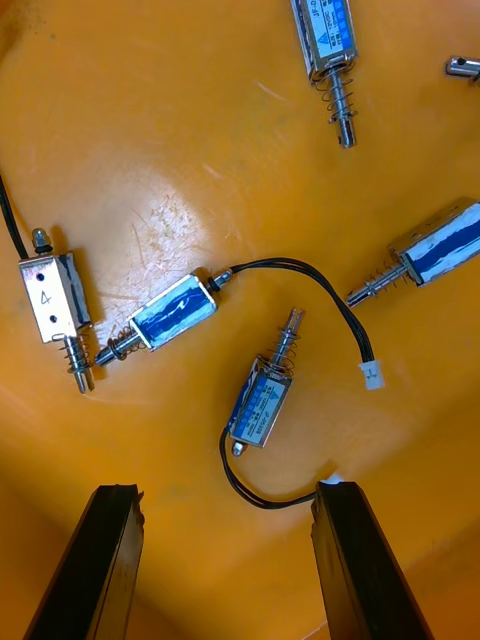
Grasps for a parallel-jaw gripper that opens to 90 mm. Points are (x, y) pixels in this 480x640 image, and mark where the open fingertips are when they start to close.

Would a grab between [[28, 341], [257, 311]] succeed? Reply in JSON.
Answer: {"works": true}

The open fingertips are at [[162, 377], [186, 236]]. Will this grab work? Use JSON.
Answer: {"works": true}

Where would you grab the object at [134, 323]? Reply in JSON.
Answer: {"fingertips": [[17, 277], [244, 303]]}

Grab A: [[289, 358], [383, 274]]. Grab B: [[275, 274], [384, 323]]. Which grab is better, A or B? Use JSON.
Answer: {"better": "A", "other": "slips"}

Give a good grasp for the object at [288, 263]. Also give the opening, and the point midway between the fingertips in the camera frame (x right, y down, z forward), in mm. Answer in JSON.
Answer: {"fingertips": [[292, 318], [346, 251]], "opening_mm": 30, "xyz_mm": [31, -9, 138]}

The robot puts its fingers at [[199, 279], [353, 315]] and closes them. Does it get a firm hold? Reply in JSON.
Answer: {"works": false, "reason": "slips"}

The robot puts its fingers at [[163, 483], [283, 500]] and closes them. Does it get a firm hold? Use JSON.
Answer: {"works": false, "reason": "slips"}

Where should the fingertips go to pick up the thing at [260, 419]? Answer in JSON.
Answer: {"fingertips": [[199, 399], [302, 420]]}

